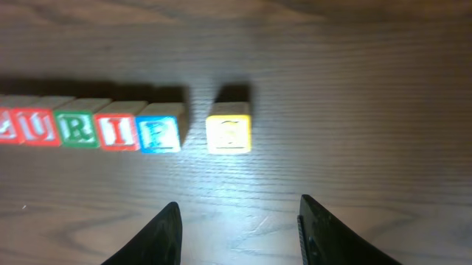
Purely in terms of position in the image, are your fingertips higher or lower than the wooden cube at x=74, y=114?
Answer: Lower
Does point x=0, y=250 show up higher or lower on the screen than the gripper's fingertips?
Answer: Lower
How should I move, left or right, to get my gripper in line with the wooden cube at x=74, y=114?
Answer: Left
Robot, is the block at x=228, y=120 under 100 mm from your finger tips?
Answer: Yes
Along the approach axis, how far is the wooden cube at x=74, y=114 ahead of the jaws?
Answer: Approx. 0.088 m
